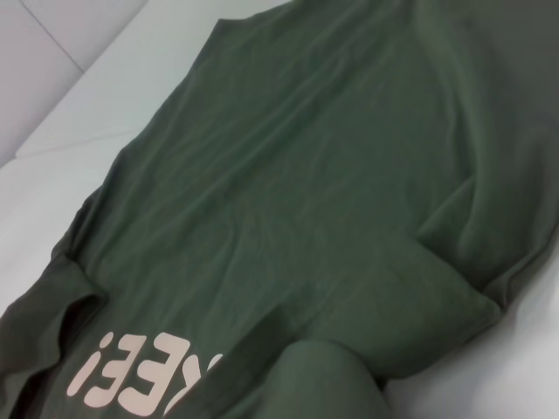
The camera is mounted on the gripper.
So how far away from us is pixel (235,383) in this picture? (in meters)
Pixel (235,383) sits about 0.301 meters away.
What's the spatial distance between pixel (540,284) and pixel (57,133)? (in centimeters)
approx 81.0 centimeters
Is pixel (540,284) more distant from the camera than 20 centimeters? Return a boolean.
True
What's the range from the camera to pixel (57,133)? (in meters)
0.874 meters or so.
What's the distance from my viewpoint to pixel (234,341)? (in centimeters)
Its depth is about 32.6 centimeters.
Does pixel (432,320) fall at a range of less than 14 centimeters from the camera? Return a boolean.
False
